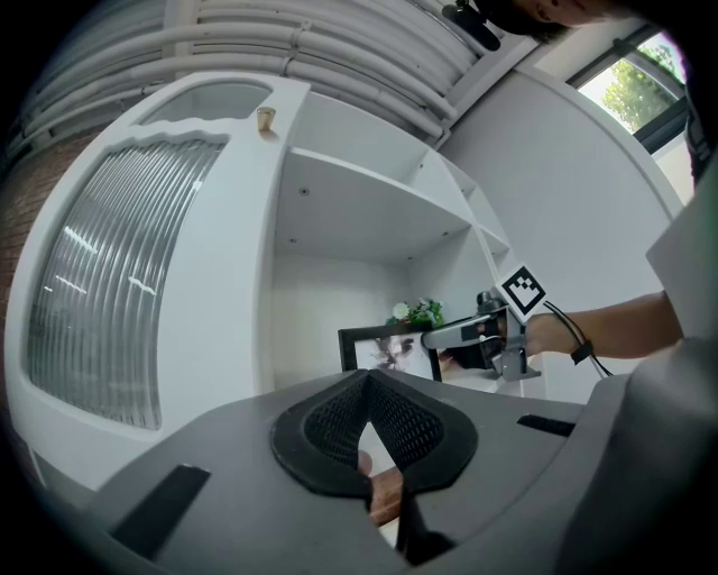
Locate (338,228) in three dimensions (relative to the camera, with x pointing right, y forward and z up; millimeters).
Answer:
(-46, 311, 110)

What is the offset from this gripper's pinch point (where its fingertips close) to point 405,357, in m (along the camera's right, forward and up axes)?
(0.051, 0.109, -0.045)

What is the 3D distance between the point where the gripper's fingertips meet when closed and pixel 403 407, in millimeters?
39

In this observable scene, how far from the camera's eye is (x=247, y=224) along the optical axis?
97 millimetres

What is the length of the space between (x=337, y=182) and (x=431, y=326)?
258mm

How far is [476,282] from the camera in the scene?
0.334m

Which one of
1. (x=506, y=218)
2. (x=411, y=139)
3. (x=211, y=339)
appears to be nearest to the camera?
(x=211, y=339)

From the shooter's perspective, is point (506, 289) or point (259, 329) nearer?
point (259, 329)

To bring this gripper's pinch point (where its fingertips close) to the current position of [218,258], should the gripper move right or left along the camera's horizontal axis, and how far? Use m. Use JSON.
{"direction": "left", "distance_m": 0.093}

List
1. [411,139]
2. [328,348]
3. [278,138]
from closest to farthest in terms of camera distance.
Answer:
1. [278,138]
2. [328,348]
3. [411,139]

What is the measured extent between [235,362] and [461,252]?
1.442 ft

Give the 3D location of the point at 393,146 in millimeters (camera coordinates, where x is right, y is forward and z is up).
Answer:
(94, 425, 425)

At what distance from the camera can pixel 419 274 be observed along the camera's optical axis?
488 millimetres

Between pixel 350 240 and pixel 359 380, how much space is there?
1.001 ft

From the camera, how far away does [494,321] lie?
202 mm

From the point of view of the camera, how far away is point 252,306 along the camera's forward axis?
0.086 metres

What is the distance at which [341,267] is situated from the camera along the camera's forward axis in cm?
42.2

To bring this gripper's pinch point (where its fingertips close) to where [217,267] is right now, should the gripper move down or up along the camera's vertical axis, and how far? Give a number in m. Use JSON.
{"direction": "up", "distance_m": 0.064}

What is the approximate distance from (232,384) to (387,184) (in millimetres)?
277

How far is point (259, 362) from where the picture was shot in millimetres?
82

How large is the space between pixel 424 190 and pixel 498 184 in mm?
697

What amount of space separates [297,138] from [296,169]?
326 millimetres

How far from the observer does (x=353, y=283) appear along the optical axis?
0.424 metres

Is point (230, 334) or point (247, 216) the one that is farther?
point (247, 216)

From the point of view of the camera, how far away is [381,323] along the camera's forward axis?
0.423 m

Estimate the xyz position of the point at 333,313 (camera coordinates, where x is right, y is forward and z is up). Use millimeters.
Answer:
(-64, 375, -62)

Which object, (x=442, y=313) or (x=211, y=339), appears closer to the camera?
(x=211, y=339)
